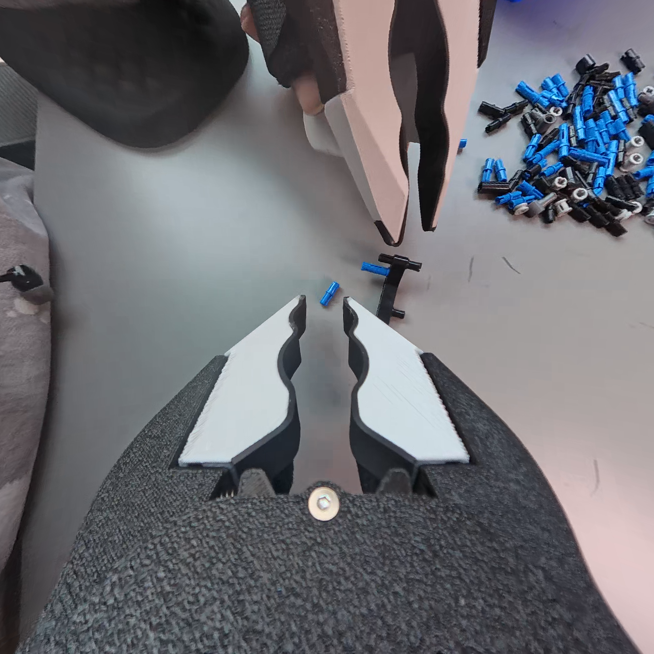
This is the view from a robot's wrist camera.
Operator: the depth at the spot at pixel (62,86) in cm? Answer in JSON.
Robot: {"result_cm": 17.9}
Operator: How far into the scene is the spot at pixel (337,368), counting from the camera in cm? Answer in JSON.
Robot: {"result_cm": 16.3}
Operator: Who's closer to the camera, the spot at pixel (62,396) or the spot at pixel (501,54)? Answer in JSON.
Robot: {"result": "spot at pixel (62,396)"}
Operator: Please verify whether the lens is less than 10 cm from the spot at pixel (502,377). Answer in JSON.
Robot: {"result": false}
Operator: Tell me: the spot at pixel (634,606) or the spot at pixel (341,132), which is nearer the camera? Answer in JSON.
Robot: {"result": "spot at pixel (341,132)"}
